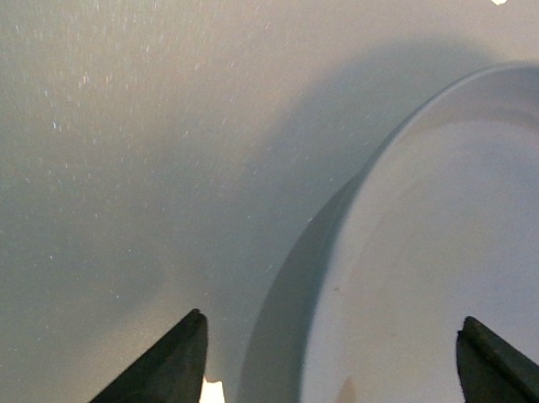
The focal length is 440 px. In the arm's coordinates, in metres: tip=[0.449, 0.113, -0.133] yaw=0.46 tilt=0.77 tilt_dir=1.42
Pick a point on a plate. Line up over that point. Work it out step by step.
Plate: at (497, 210)
Going straight down, the gripper lands at: (262, 314)
Gap right in the picture: about 0.091 m
Gap up in the picture: about 0.039 m
Picture right, in the arm's axes = (cos(yaw), sin(yaw)) = (cos(0.46), sin(0.46)) = (0.896, 0.444)
Picture up, in the arm's axes = (-sin(yaw), cos(yaw)) = (-0.444, 0.896)
Move = gap right * picture right + gap up * picture up = 0.091 * (0.896, 0.444) + 0.039 * (-0.444, 0.896) = (0.064, 0.075) m
New position = tip + move = (0.449, 0.113) + (0.064, 0.075) = (0.513, 0.188) m
Length of the move = sqrt(0.064^2 + 0.075^2) = 0.099 m
Lined up already (within 0.02 m)? 0.099 >= 0.02, so no
